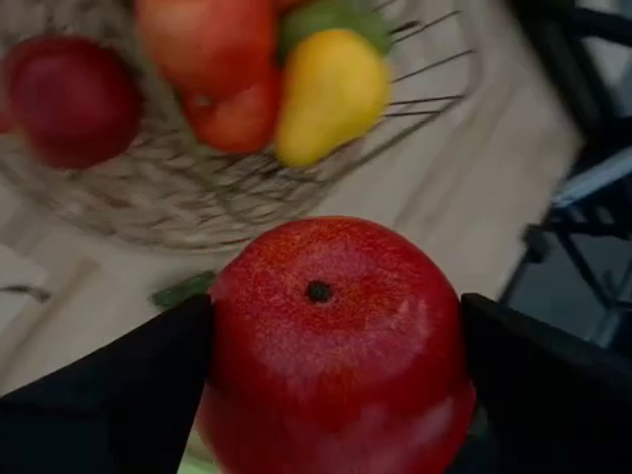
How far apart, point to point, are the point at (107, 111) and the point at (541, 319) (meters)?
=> Best guess: 2.246 m.
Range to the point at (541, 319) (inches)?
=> About 81.8 in from the camera.
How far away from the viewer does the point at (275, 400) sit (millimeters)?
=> It's 94 mm away.
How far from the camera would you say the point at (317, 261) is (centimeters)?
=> Somewhere near 10.7 cm.
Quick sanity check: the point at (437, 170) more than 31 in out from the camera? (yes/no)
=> no
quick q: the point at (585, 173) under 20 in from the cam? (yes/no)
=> no
